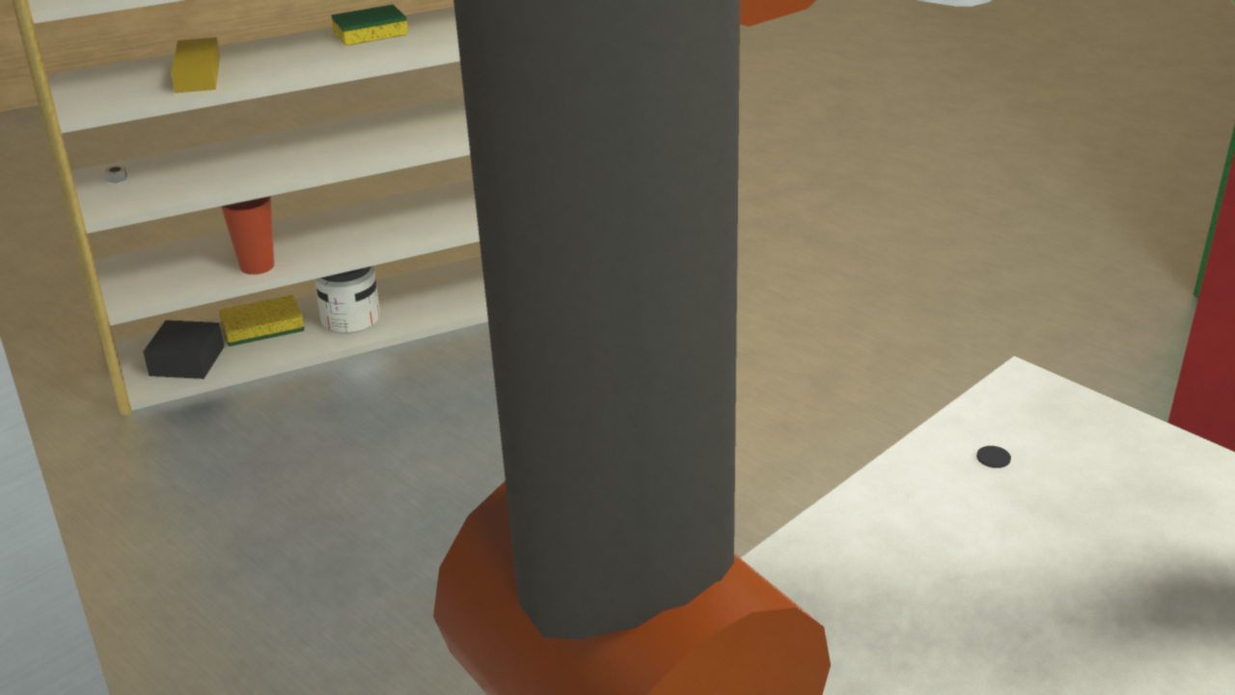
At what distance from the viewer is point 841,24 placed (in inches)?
125.05

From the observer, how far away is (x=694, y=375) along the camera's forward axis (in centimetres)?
33.2

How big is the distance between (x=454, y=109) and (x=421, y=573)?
2.459ft

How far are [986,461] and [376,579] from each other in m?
1.043

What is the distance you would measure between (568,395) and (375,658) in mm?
1294

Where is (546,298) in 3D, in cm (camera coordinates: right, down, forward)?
(-1.6, -1.1, 31.5)

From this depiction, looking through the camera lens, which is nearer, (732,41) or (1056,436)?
(732,41)

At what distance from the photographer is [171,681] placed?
1.529m

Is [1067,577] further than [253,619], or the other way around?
[253,619]

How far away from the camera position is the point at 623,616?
0.366m

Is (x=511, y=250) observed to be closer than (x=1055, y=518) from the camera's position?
Yes

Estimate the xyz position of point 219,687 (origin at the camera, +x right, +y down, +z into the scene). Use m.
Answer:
(-0.432, 0.369, 1.519)

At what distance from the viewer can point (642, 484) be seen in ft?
1.121

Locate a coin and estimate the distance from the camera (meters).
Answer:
[993,457], 0.764 meters

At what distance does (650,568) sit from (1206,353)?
0.878 metres

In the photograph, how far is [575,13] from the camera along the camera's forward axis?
0.275 metres

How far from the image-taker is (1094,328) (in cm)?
209.4

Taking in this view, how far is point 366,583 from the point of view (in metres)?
1.654
